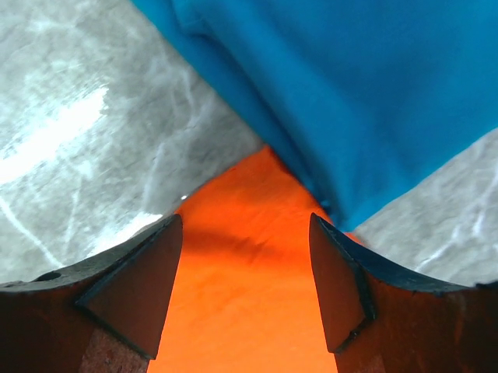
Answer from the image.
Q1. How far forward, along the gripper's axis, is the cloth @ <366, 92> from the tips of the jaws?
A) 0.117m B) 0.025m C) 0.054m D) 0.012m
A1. B)

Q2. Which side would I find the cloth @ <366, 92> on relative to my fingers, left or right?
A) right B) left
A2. A)

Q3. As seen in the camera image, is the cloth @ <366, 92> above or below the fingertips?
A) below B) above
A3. B)

